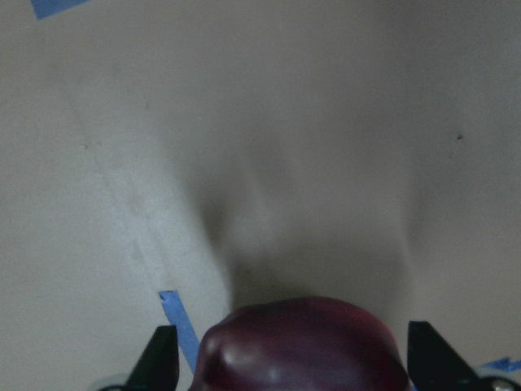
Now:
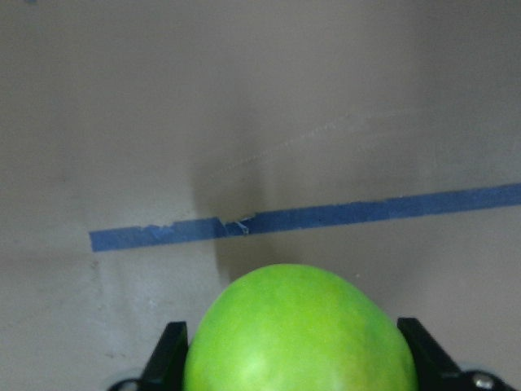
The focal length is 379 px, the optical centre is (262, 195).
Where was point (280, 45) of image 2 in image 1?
out of view
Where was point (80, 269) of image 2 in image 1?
[30, 47]
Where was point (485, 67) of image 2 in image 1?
out of view
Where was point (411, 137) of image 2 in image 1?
out of view
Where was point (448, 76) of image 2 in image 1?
out of view
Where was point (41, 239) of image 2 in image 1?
out of view
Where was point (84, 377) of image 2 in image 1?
[66, 184]
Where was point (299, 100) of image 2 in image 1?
out of view
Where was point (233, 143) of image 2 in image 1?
out of view
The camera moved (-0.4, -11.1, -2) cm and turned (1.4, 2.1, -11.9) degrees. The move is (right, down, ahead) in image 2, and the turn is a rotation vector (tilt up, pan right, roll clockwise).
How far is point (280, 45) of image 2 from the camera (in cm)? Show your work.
Same point in image 1: out of view, so can't triangulate
Depth ≈ 15.1 cm
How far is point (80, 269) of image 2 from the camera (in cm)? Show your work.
Same point in image 1: (30, 47)
Lens distortion: small
Corrected for the turn = (30, 47) rotated by (-1.4, -2.1, 11.9) degrees = (49, 8)
Shift in y = 8 - 269 = -261 px
Pixels from centre = 8 - 195 = -187 px
Depth = (focal length · move down - pixels from centre · move ahead) / shift = (379 · (-11.1) - (-187) · (-2)) / (-261) = (-4206.9 - 374) / (-261) = -4580.9 / (-261) = 17.6 cm
